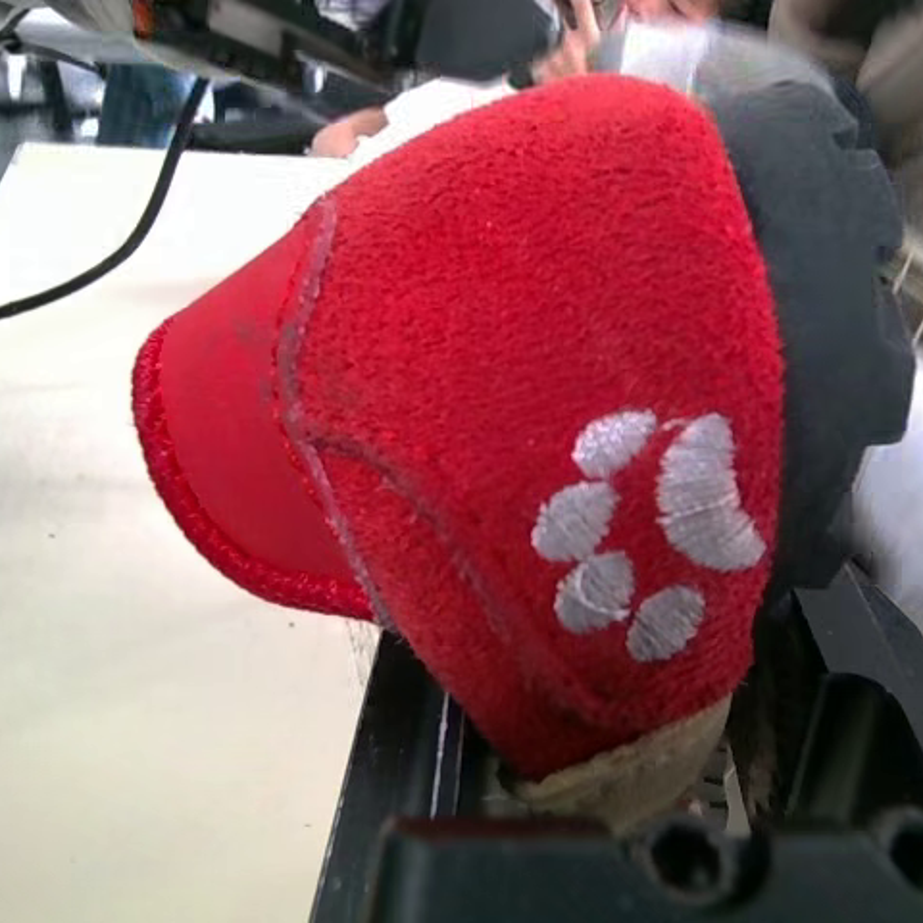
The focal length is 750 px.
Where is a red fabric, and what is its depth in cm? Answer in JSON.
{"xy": [364, 414], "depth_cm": 5.4}
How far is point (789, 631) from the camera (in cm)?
6.8
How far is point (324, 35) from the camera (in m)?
0.20
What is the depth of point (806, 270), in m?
0.06
